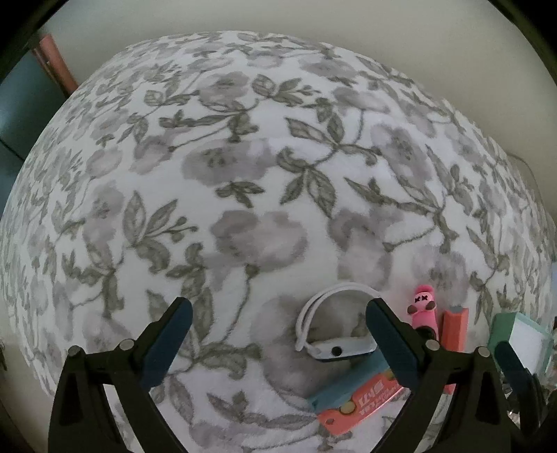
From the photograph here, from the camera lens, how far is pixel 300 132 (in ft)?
0.569

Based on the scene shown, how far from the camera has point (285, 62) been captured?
0.209 metres

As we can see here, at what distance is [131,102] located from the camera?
200mm

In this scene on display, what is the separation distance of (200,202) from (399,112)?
0.236m

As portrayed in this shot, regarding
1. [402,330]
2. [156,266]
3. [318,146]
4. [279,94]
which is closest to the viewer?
[402,330]

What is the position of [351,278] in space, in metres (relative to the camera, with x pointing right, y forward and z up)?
(0.051, 0.142, -0.028)

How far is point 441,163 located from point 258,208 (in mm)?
200

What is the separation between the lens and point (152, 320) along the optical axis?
0.133 m

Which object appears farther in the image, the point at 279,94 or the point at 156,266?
the point at 279,94

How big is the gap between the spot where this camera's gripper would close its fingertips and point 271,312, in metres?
0.015

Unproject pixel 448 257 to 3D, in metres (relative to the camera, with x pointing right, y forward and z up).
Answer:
(0.149, 0.142, -0.016)

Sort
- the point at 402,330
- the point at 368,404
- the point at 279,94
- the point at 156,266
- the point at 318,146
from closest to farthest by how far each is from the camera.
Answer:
the point at 402,330 → the point at 368,404 → the point at 156,266 → the point at 318,146 → the point at 279,94

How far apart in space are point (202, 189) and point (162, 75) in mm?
241

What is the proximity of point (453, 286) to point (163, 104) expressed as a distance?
0.358m

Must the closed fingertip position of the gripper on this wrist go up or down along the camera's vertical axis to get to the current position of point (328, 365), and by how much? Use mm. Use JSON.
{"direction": "down", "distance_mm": 52}

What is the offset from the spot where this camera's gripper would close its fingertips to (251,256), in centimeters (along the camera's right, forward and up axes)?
(-1.8, 1.6, 2.3)

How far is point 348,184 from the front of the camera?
0.159m

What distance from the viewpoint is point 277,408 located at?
0.118 meters

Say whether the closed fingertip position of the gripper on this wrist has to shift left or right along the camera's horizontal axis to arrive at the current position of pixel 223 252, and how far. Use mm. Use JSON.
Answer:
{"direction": "left", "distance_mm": 38}

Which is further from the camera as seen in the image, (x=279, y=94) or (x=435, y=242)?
(x=279, y=94)

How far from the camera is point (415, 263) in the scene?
14.3 cm

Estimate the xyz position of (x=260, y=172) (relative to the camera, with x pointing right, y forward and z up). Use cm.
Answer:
(-1.3, 16.3, 5.2)

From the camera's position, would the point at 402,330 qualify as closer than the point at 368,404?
Yes

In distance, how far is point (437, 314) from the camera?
132 millimetres

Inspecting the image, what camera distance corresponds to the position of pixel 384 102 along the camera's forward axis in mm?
190

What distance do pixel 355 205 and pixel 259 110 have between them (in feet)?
0.425

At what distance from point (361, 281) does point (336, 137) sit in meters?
0.126
